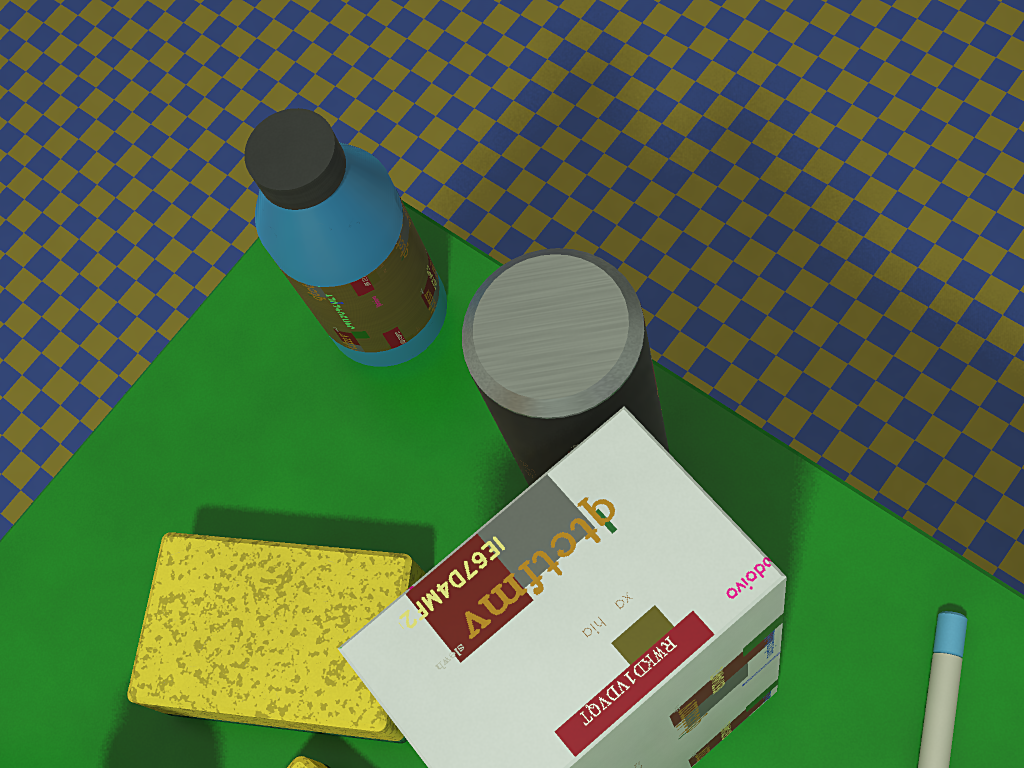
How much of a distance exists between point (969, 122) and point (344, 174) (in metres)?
1.264

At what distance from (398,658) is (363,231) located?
180 mm

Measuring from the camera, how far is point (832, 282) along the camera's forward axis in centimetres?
151.3

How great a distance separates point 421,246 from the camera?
510 millimetres

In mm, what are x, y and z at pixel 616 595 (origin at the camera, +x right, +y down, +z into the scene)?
(24, 49, 321)

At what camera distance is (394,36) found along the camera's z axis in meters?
1.729

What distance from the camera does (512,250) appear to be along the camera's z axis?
5.225ft

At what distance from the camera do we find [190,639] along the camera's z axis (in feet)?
1.572

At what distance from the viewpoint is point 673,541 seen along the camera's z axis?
32.4 centimetres

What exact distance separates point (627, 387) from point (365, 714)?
152 mm

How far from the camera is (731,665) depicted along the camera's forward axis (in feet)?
1.183

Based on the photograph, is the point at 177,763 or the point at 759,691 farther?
the point at 177,763

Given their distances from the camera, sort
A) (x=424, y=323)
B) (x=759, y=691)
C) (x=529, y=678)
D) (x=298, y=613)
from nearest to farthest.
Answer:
1. (x=529, y=678)
2. (x=759, y=691)
3. (x=298, y=613)
4. (x=424, y=323)

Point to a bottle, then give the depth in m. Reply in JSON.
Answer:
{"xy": [344, 239], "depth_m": 0.459}

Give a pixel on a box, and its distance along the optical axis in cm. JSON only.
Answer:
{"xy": [584, 623], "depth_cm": 32.0}

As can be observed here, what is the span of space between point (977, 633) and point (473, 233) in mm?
1185

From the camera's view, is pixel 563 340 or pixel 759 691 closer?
pixel 563 340

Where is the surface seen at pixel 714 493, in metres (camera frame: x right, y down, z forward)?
(0.074, 0.040, 0.505)

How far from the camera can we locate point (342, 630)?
47.1cm
